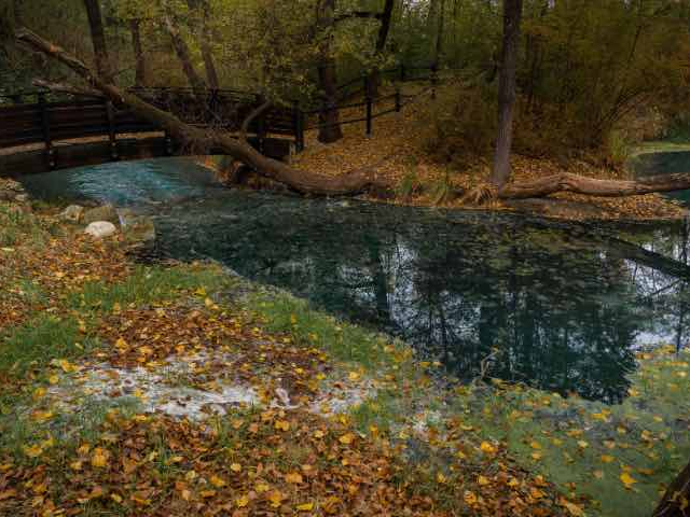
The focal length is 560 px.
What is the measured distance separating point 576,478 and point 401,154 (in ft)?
46.5

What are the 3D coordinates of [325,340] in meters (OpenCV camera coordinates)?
(-0.27, 1.10, 7.46)

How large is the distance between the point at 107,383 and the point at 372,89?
64.9ft

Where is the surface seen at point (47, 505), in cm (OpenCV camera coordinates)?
(-205, 171, 380)

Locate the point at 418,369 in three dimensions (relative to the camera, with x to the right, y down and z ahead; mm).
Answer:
(936, 1419, 7138)

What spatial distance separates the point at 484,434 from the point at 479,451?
33 centimetres

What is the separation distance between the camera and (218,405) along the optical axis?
5.55 metres

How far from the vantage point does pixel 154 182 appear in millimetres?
18900

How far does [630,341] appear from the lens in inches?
329

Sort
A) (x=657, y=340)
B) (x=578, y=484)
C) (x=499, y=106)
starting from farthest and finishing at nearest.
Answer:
(x=499, y=106), (x=657, y=340), (x=578, y=484)

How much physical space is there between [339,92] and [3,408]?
69.4ft

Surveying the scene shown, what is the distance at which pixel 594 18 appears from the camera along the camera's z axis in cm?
1599

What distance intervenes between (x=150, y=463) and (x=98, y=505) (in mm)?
545

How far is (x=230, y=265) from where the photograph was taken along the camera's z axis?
35.8 feet

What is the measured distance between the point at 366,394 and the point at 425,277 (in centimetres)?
491

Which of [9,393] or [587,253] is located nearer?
[9,393]

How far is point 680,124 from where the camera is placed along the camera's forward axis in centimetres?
3262

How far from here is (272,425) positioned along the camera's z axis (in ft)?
17.3

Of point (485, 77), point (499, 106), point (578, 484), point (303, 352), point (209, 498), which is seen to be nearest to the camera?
point (209, 498)

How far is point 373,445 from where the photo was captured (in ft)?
17.1

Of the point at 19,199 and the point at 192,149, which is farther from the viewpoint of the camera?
the point at 192,149

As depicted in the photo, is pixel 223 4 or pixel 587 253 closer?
pixel 587 253

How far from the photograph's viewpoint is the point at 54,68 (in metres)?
24.1
